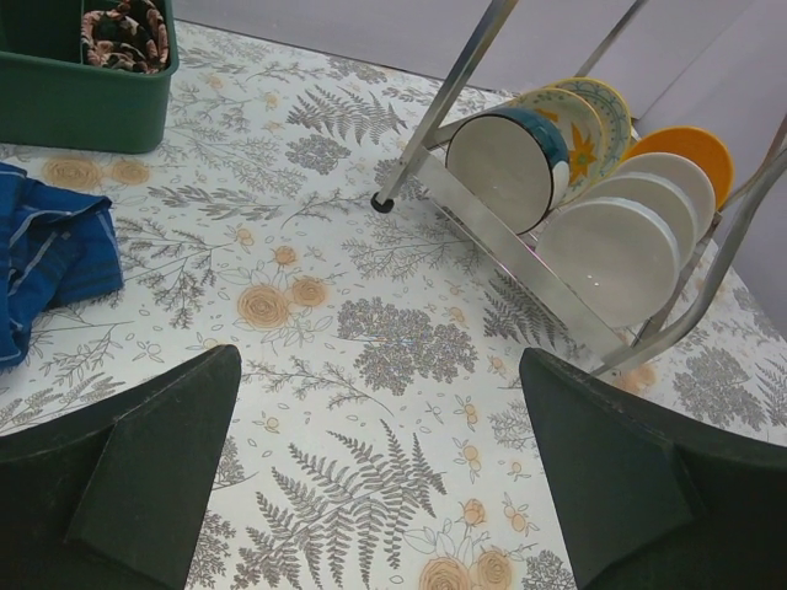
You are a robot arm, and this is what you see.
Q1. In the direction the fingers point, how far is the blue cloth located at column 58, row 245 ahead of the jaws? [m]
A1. 0.136 m.

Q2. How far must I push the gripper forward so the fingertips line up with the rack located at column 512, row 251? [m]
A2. 0.231 m.

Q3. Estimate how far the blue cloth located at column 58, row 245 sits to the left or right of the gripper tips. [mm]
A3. 205 mm to the left.

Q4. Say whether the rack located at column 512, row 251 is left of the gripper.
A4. No.

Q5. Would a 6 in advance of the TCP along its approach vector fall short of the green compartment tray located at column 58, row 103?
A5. Yes.

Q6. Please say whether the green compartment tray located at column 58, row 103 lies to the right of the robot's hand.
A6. No.

